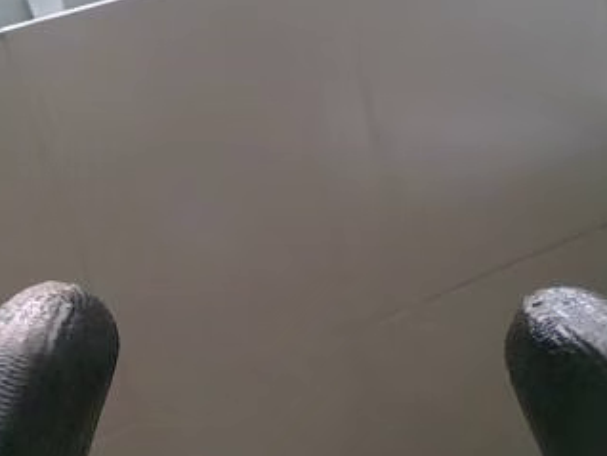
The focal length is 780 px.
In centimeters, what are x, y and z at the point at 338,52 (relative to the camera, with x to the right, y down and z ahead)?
(2.0, -10.2, 45.3)

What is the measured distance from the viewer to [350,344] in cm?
49.9

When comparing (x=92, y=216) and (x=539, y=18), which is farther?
(x=539, y=18)

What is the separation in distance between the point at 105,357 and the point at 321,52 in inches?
14.61

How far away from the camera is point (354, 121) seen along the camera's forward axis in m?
0.466

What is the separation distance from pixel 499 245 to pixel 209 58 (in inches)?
9.29

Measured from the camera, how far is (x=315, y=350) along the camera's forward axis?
0.490 metres

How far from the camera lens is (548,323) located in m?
0.092

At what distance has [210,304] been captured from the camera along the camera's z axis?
453mm

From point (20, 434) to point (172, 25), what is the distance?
36.9 centimetres

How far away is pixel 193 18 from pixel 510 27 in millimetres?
207

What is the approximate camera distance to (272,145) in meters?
0.448

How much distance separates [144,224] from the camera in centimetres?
42.7

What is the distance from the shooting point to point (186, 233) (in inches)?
17.23

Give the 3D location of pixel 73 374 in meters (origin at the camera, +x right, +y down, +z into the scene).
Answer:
(-0.026, 0.017, 0.086)

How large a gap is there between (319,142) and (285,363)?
5.46 inches

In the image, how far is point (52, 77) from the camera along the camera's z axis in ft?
1.290

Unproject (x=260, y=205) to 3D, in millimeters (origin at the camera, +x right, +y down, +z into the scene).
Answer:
(-26, -13, 453)

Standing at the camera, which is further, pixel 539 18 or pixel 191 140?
pixel 539 18
